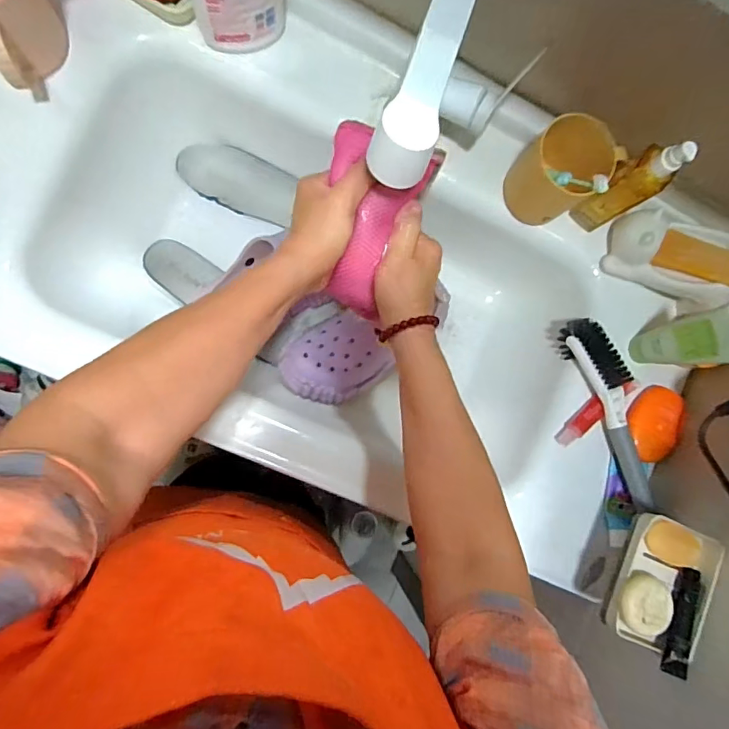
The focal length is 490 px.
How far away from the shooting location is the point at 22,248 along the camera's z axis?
0.547 meters

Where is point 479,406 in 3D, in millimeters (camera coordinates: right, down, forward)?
(160, 60, 672)

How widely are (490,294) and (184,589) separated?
57.3 cm

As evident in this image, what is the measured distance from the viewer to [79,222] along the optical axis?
597 mm

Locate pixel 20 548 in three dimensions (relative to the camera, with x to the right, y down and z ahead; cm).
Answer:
(-14.2, 7.7, 20.3)

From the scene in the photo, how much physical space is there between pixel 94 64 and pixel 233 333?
428 millimetres

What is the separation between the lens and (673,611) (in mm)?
452

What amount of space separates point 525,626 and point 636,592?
0.234 metres

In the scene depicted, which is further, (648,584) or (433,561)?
(648,584)

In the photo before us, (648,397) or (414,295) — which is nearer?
(414,295)

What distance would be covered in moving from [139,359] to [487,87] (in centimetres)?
42.3

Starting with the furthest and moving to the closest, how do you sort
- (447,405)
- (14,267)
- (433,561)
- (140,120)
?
(140,120), (14,267), (447,405), (433,561)

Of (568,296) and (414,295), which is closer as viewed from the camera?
(414,295)

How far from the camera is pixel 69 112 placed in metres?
0.564

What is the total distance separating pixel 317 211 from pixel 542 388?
0.376 meters

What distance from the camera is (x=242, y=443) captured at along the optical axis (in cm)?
53.0

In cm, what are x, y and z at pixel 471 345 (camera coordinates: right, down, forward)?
(15.6, -2.5, 70.6)

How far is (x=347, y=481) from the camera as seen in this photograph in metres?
0.546

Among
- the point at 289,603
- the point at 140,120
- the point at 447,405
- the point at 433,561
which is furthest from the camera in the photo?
the point at 140,120

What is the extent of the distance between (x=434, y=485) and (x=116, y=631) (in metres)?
0.250

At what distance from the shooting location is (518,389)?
0.646 m

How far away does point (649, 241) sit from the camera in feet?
1.810

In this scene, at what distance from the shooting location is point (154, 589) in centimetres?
23.1
